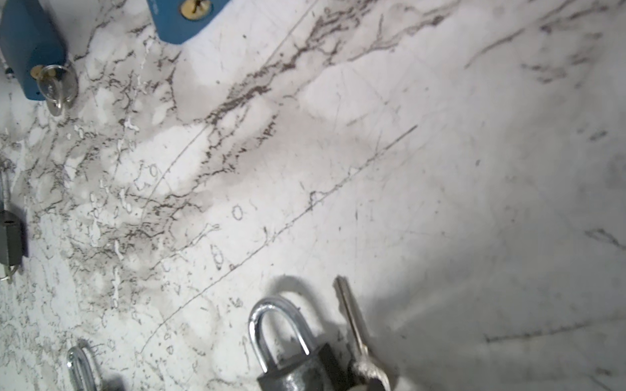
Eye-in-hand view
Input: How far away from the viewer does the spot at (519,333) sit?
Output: It's about 7.9 cm away.
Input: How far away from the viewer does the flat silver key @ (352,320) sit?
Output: It's about 10.5 cm away.
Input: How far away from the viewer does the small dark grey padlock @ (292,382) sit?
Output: It's about 10.8 cm away.
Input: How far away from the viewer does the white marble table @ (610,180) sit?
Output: It's about 6.6 cm away.
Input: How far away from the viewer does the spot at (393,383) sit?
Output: It's about 10.1 cm away.
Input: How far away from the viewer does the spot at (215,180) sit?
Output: It's about 13.7 cm away.
